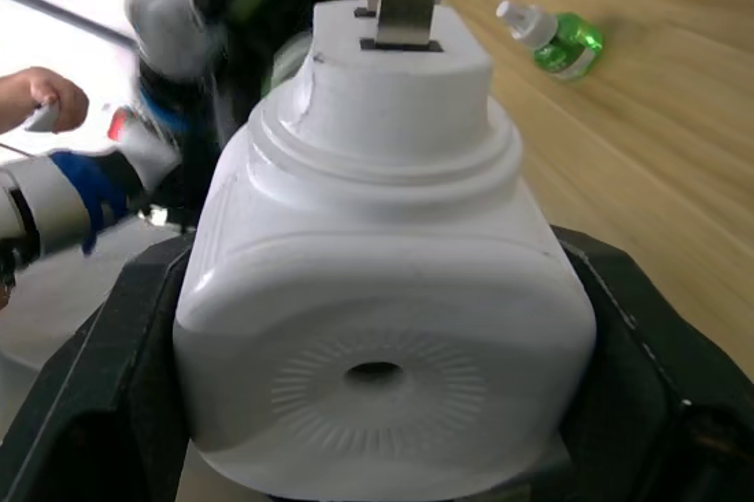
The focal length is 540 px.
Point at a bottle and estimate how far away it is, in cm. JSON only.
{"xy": [551, 40], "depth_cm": 39.5}
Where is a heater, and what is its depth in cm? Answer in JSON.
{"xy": [384, 312], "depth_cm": 6.4}
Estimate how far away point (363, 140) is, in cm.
6.4
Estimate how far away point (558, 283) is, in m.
0.063
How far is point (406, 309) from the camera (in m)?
0.064
